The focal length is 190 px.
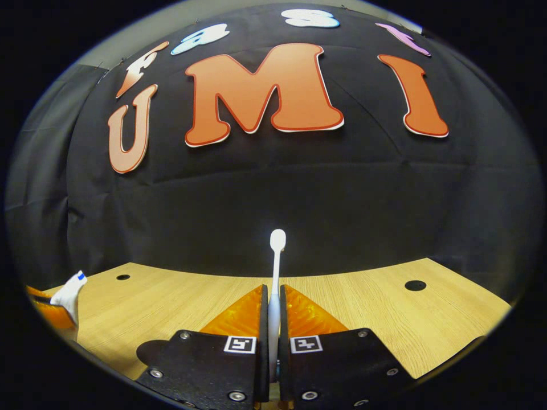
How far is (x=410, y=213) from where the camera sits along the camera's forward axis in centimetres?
38.2

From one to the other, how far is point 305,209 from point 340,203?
0.271ft

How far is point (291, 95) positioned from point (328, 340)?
48.6 centimetres

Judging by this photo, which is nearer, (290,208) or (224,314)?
(224,314)

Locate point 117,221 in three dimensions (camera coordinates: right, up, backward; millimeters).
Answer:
(-539, -46, -479)

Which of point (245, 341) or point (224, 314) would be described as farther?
point (224, 314)

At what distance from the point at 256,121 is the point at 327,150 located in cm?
18.1

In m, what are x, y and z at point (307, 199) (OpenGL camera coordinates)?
(0.077, 0.017, -0.416)

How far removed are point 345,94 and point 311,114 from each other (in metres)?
0.116

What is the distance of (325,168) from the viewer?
0.402 meters

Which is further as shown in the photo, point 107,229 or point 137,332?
point 107,229

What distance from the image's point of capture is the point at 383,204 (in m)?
0.391

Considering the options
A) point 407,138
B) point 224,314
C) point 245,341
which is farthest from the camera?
point 407,138

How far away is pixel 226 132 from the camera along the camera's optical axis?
417mm

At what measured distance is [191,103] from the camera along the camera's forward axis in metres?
0.418

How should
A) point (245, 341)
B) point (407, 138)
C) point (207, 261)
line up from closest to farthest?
point (245, 341), point (407, 138), point (207, 261)

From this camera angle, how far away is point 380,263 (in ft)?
1.360

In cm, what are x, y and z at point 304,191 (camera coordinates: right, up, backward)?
(7.0, 3.7, -41.6)

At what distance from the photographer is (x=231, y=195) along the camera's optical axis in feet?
1.453

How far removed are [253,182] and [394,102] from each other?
1.461 ft

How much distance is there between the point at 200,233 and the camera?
1.544ft

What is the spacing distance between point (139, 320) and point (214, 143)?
0.480m

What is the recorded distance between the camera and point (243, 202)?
0.440m
